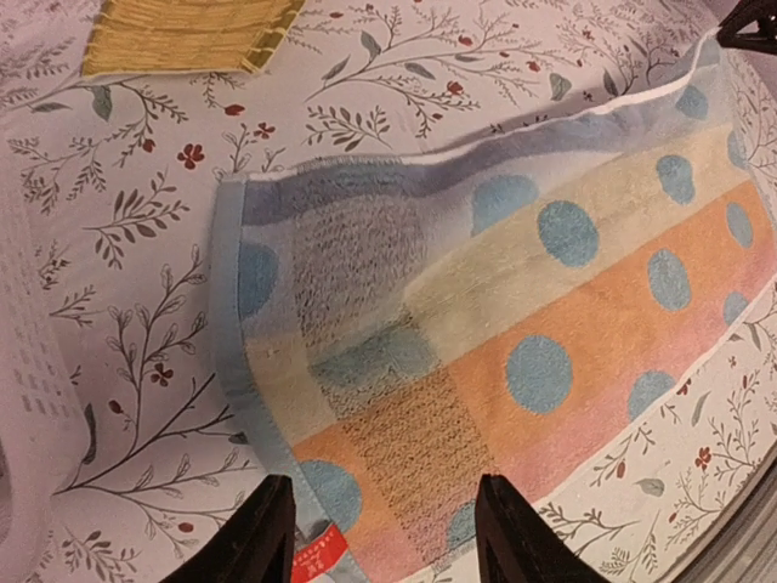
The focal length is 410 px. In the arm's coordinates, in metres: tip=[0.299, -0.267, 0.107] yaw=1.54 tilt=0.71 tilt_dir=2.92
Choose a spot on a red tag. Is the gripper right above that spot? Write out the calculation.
Red tag: at (319, 555)
Going straight down, the gripper lands at: (352, 443)
Gap right in the image ≈ -0.017 m
Gap up in the image ≈ -0.057 m
Image right, in the arm's axes = (cos(yaw), sin(yaw)) = (cos(1.54), sin(1.54)) = (0.031, 1.000)
Image up, in the arm's axes = (-sin(yaw), cos(yaw)) = (-1.000, 0.031)
Move = gap right × image right + gap up × image up = -0.017 × (0.031, 1.000) + (-0.057) × (-1.000, 0.031) = (0.056, -0.019) m
Goal = tip + move = (0.299, -0.267) + (0.056, -0.019) = (0.355, -0.286) m
Length of the move = √(0.056² + (-0.019)²) = 0.059 m
Lined up (within 0.02 m)? 0.059 ≥ 0.02, so no
